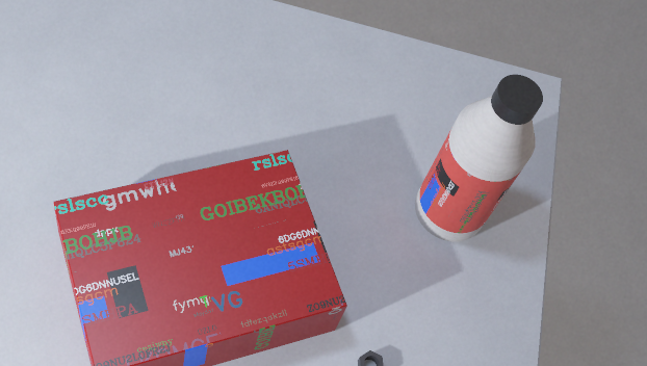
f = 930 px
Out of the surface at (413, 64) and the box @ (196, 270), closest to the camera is the box @ (196, 270).
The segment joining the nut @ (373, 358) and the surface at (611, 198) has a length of 103 centimetres.
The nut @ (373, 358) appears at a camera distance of 65 centimetres.
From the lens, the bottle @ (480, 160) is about 62 centimetres away.
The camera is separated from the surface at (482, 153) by 61 centimetres.
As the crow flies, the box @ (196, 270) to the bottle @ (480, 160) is 20 centimetres.
